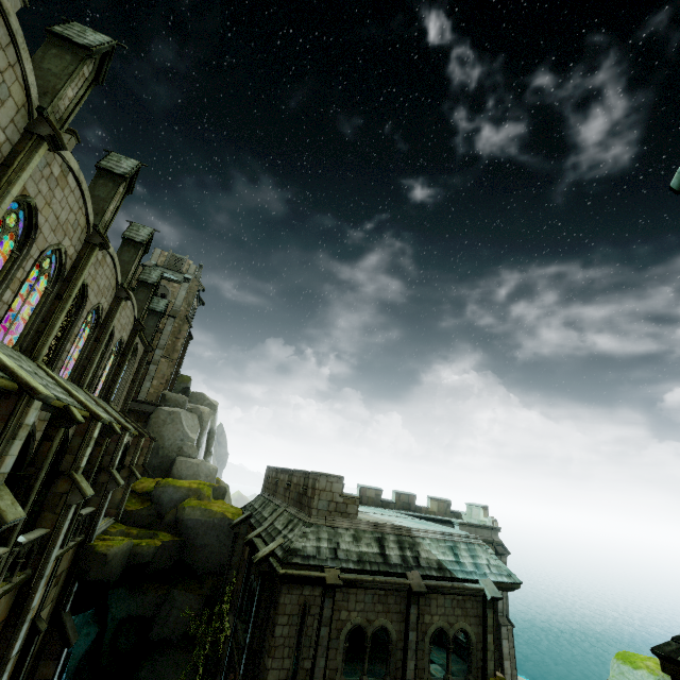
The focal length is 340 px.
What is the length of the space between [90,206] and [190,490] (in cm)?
2024

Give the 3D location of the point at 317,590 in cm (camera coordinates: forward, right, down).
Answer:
(1316, -88, 968)

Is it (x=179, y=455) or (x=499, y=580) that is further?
(x=179, y=455)

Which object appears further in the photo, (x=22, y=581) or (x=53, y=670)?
(x=53, y=670)

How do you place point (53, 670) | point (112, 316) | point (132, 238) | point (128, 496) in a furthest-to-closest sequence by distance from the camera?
point (128, 496), point (132, 238), point (112, 316), point (53, 670)

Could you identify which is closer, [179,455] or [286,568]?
[286,568]

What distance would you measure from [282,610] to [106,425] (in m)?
11.5

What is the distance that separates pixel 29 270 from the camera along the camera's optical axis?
12422 millimetres

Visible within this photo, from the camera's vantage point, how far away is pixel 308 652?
12445mm

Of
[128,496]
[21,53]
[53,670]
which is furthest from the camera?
[128,496]

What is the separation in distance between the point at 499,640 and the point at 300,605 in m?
22.6

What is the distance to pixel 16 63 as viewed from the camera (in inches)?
371

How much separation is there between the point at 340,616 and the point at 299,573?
237 cm

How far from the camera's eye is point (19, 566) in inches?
428

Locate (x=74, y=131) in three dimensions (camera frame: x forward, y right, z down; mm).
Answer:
(17000, -13255, -10439)

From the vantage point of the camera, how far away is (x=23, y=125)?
10.3 meters

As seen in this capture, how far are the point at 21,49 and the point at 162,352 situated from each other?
28561 mm

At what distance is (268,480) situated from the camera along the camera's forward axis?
26484 mm

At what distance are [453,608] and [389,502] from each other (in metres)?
16.5

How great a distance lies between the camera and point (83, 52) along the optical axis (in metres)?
11.6

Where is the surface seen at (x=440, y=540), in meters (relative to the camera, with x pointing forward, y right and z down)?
(16.62, 4.91, 9.79)

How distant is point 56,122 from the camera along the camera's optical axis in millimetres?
11305

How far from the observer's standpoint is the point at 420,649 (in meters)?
13.7
